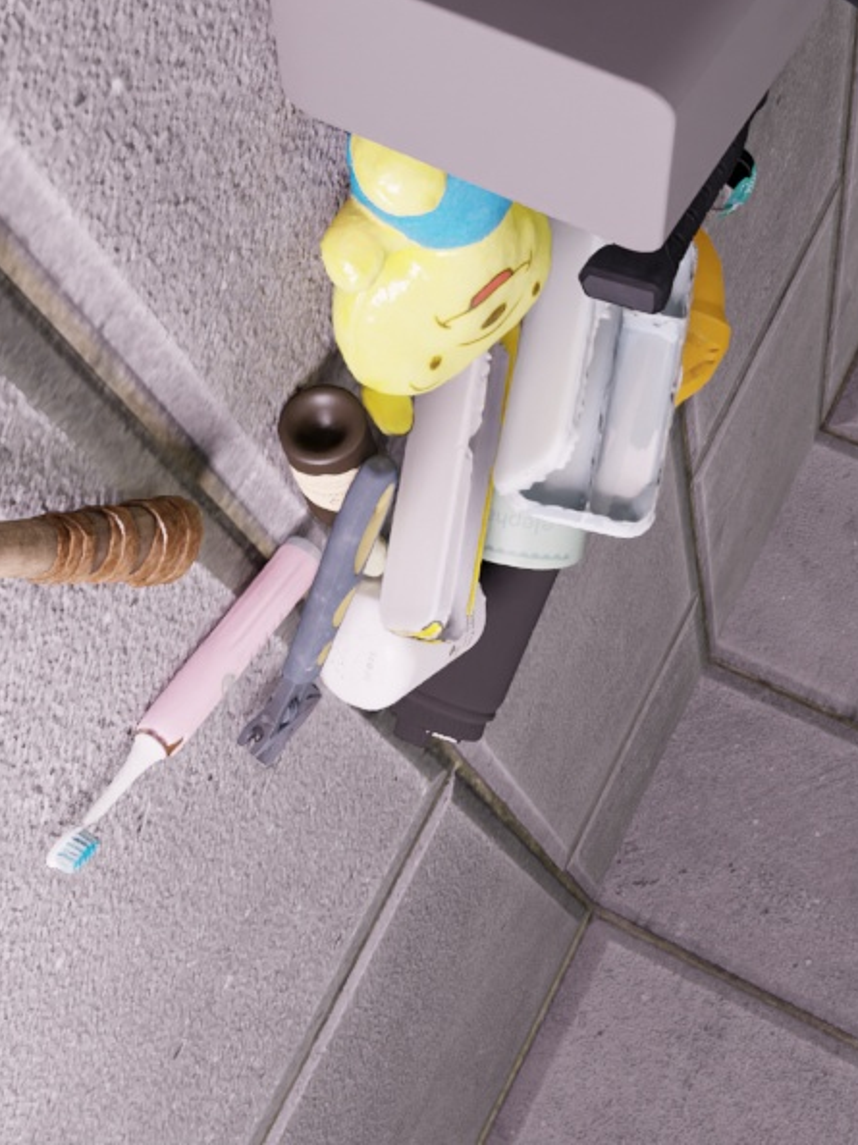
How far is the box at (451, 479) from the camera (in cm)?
100.6
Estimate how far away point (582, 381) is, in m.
0.95
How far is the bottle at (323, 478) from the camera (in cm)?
96.4
